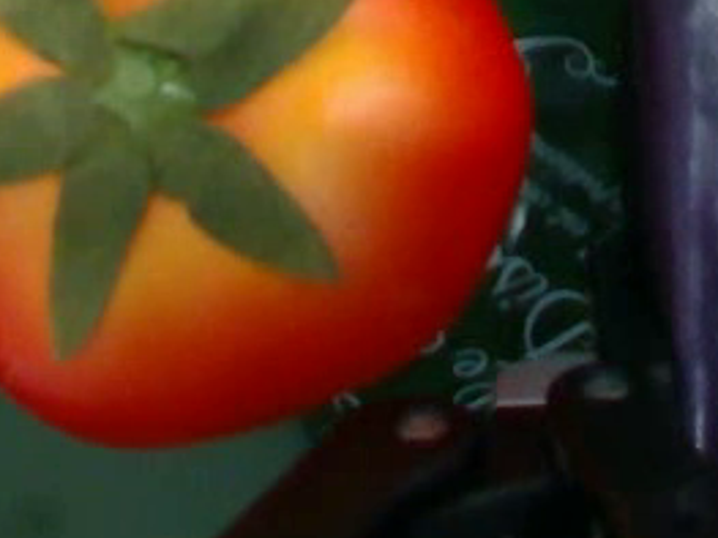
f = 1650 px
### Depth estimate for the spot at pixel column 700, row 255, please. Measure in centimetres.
The depth is 16.2 centimetres.

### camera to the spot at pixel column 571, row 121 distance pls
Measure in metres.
Its depth is about 0.205 metres.

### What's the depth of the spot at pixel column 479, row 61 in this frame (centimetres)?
15.6 centimetres or so.

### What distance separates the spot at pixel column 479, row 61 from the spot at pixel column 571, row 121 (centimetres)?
Close to 5.1 centimetres.

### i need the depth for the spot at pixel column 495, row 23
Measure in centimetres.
It's about 16.1 centimetres away.

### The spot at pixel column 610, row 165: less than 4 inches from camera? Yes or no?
no

